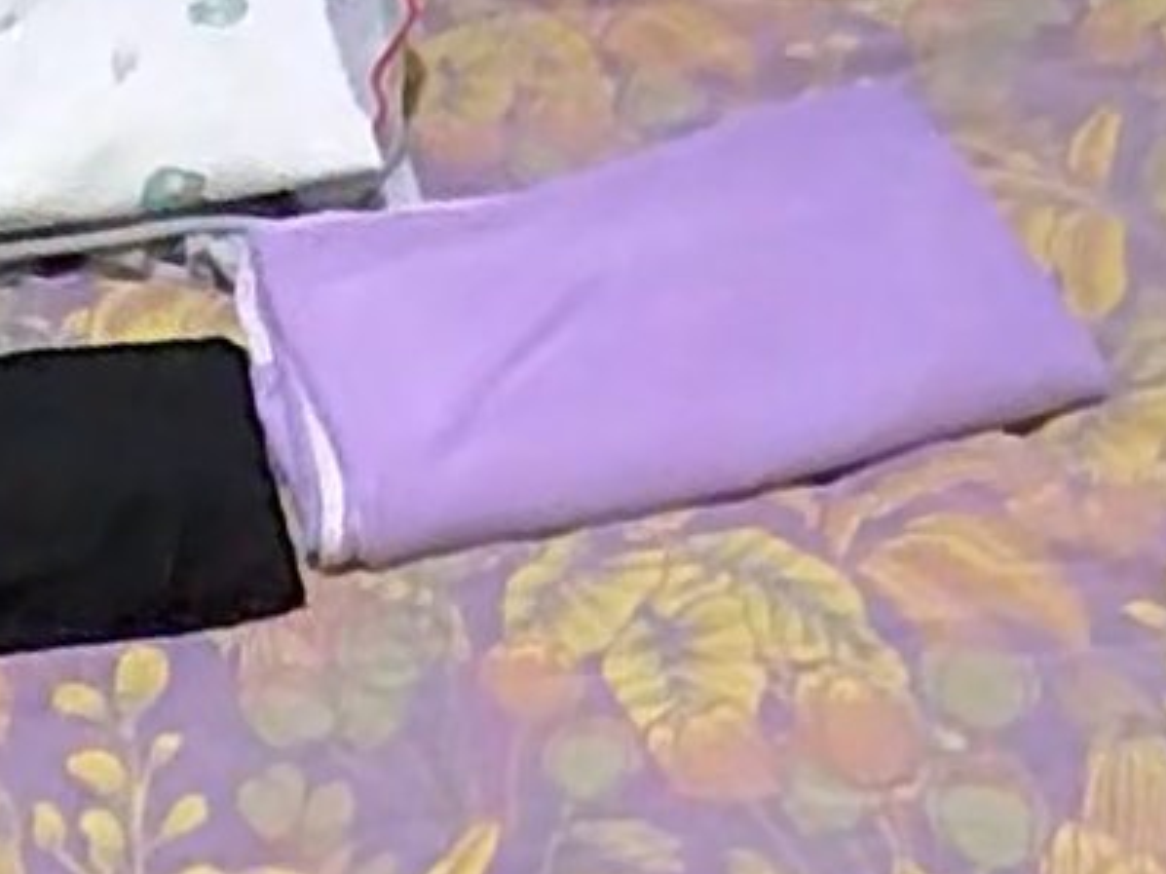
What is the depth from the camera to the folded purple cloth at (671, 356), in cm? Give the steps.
Edges: (272, 465), (1054, 279)
Physical size across the line of sight ≈ 34.1 cm
Size in pixels = √((1054 - 272)² + (465 - 279)²) = 804 px
Focal length ≈ 2120 px
Depth = focal length × physical size / size in pixels = 2120 × 34.1 / 804 = 89.9 cm
